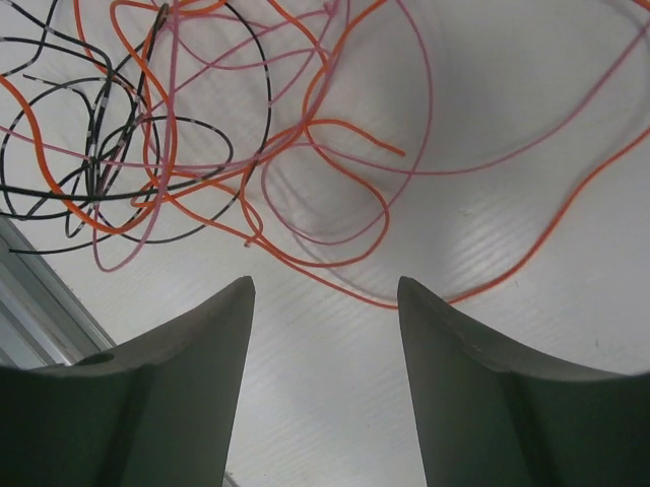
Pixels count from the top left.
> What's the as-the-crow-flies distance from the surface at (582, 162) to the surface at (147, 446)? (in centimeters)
18.0cm
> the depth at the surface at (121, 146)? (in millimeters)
201mm, roughly.
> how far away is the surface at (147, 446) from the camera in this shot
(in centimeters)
The camera is 6.6cm from the surface at (147, 446).
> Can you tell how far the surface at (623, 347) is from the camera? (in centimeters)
About 17.9cm.
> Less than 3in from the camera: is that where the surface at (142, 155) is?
no
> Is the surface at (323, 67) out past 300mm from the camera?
no
